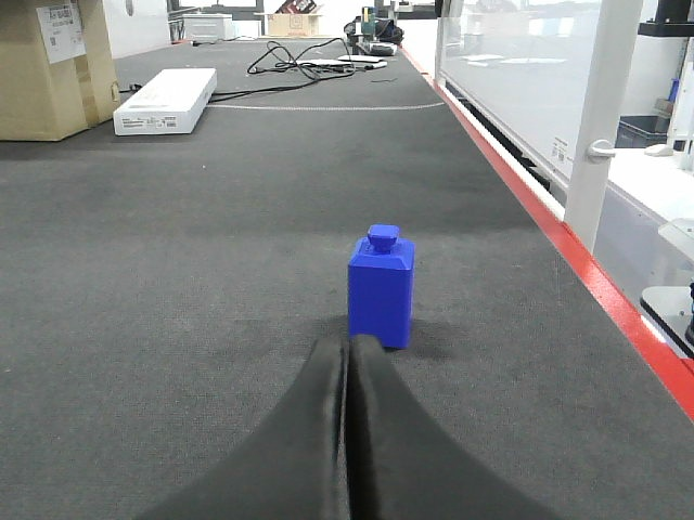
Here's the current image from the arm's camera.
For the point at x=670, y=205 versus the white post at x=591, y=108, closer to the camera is the white post at x=591, y=108.
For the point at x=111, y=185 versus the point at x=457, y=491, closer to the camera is the point at x=457, y=491.
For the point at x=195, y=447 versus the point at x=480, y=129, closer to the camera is the point at x=195, y=447.
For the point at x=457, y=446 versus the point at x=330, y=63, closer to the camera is the point at x=457, y=446.
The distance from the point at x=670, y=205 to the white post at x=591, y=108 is 108 cm.
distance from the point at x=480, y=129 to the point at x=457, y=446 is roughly 104 cm
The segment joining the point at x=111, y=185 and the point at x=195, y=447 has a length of 55 cm.
